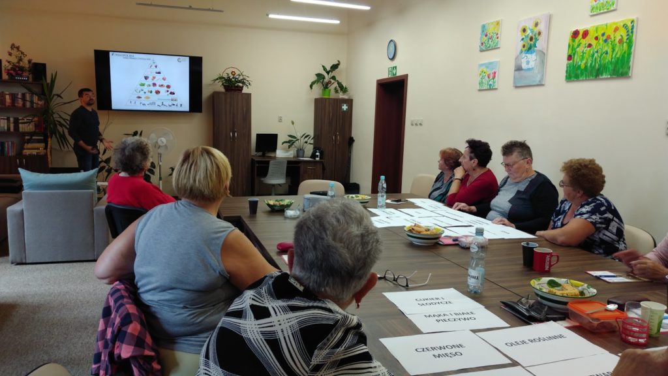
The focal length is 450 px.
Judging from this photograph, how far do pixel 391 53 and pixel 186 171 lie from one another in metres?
5.85

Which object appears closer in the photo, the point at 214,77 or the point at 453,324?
the point at 453,324

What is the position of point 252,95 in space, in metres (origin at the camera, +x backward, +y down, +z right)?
(-8.23, -1.67, -1.47)

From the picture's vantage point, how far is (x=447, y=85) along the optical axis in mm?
5723

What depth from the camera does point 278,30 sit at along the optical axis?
826cm

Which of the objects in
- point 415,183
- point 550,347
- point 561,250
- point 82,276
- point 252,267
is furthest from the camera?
point 415,183

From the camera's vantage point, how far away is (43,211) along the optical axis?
13.2 feet

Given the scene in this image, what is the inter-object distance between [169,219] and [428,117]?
16.4 ft

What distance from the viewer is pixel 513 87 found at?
4652 mm

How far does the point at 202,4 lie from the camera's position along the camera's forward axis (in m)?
7.84

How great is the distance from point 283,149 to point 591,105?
560 centimetres

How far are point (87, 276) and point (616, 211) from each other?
3.98m

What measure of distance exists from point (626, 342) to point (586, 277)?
62 centimetres

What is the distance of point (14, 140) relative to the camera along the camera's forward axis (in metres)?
6.96

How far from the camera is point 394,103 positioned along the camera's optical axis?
7.48m

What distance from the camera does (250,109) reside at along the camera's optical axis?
25.6ft

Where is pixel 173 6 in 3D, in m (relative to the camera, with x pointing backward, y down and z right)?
(-7.54, -3.02, -2.67)

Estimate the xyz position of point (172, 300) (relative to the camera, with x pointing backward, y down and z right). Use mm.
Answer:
(-1580, 392, -562)

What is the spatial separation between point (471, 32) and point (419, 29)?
1213mm

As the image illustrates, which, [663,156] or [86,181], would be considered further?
[86,181]

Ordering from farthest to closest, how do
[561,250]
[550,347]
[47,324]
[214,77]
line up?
[214,77] > [47,324] > [561,250] > [550,347]

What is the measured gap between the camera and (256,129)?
832 cm

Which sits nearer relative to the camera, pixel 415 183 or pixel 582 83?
pixel 582 83
